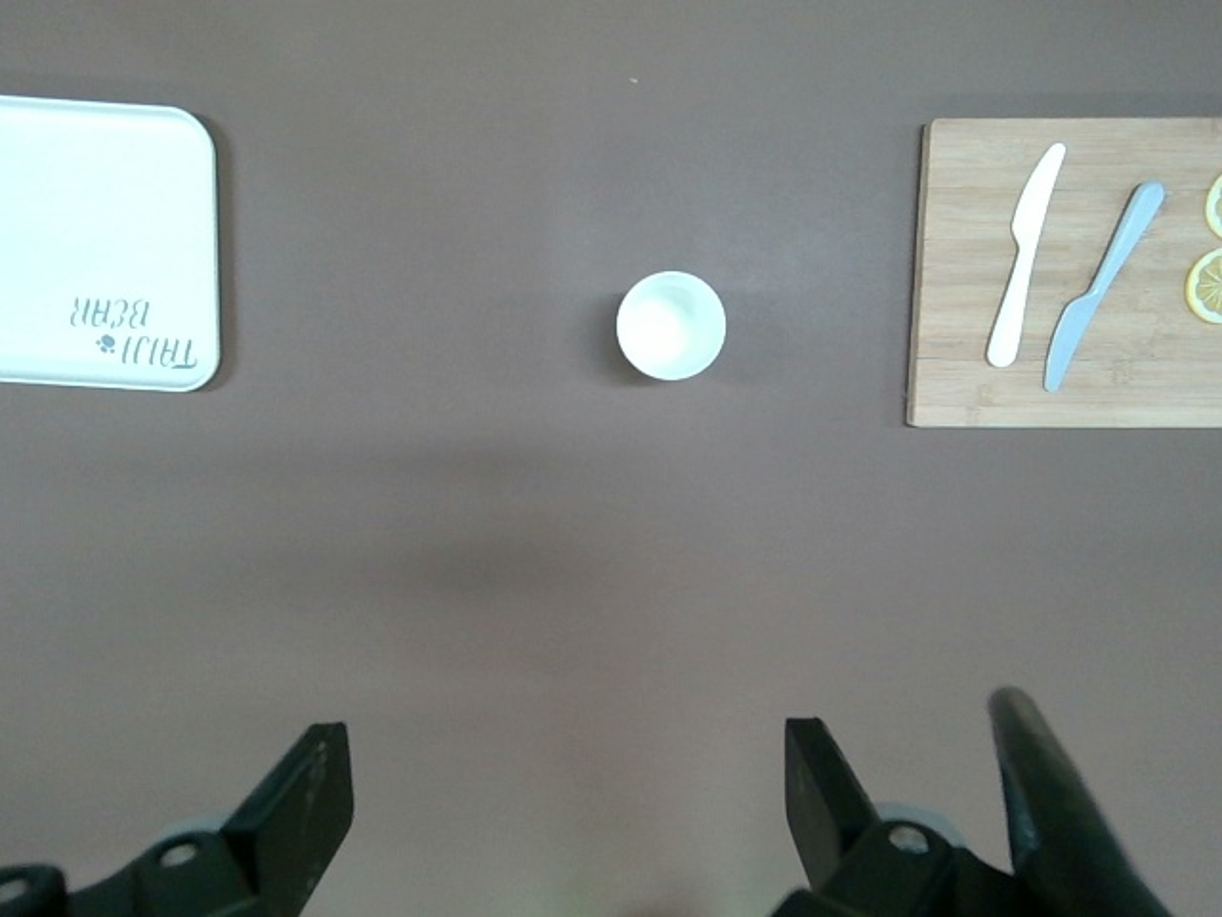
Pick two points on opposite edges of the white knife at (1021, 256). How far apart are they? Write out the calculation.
Real size ≈ 16.7 cm
Opposite edges: (995, 366), (1046, 152)
Apparent size = √((1046 - 995)² + (366 - 152)²) = 220 px
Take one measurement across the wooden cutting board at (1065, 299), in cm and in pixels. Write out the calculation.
Real size ≈ 23.7 cm
Opposite edges: (1065, 119), (1065, 425)
Apparent size = 425 - 119 = 306 px
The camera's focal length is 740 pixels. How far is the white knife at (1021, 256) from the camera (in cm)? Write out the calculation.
Distance from the camera = focal length × real size / apparent size = 740 × 16.7 / 220 = 56.2 cm
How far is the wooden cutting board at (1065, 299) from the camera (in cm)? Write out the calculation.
Distance from the camera = focal length × real size / apparent size = 740 × 23.7 / 306 = 57.3 cm
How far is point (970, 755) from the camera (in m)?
0.658
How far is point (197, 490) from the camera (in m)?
0.624
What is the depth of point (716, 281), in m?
0.597
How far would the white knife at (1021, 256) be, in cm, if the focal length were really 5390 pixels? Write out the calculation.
Distance from the camera = focal length × real size / apparent size = 5390 × 16.7 / 220 = 409.1 cm
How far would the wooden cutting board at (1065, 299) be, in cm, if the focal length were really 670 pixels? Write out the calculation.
Distance from the camera = focal length × real size / apparent size = 670 × 23.7 / 306 = 51.9 cm
